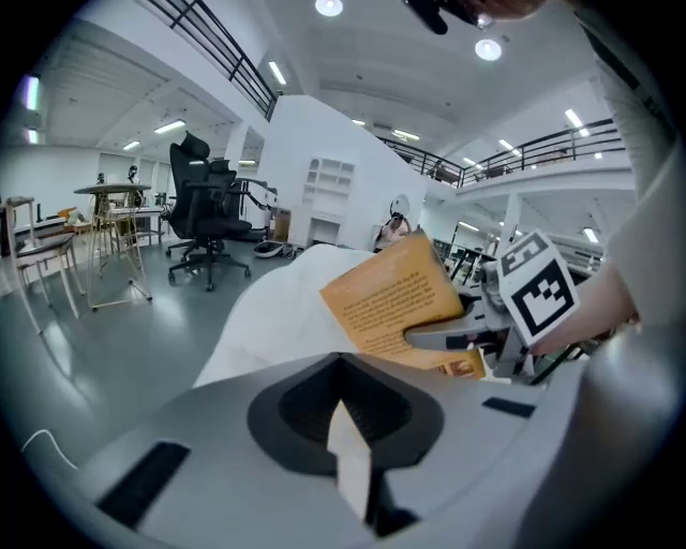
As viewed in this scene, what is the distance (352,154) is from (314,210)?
151.0 cm

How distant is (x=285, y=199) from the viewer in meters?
3.271

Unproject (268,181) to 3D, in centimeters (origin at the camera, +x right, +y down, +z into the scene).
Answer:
(-164.6, -209.1, 317.2)

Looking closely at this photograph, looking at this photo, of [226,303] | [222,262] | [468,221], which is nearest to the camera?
[226,303]

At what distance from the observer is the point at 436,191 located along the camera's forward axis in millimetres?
4350

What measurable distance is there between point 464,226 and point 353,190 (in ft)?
20.379

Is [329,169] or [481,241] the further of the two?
[481,241]

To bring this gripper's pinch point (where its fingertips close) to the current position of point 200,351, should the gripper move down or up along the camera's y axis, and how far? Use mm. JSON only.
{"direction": "down", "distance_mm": 274}

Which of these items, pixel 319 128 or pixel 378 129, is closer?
pixel 319 128

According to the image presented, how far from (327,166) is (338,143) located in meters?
0.599

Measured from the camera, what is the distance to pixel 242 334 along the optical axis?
245 mm

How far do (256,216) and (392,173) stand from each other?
2876 mm

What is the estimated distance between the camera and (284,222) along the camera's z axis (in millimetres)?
3204

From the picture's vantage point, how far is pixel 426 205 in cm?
557.2

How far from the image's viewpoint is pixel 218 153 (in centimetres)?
417.7

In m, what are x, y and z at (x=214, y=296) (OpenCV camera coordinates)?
(-0.828, 0.146, 0.895)

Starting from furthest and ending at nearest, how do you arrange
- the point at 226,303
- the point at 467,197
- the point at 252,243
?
1. the point at 467,197
2. the point at 252,243
3. the point at 226,303

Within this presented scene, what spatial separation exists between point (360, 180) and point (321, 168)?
0.866 metres

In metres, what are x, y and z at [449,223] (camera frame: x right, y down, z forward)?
(4.412, -2.076, 5.725)

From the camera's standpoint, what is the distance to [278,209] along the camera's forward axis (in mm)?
2869

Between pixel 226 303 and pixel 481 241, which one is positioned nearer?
pixel 226 303

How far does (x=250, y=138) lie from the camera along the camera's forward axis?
10.559ft

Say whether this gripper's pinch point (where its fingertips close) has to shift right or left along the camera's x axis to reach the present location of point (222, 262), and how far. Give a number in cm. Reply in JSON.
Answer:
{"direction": "left", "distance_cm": 99.4}

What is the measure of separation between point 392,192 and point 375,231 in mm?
972

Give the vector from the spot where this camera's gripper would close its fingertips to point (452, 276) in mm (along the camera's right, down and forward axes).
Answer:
(1636, -26, 2003)

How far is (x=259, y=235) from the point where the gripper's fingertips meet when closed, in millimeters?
2831

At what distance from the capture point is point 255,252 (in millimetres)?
1785
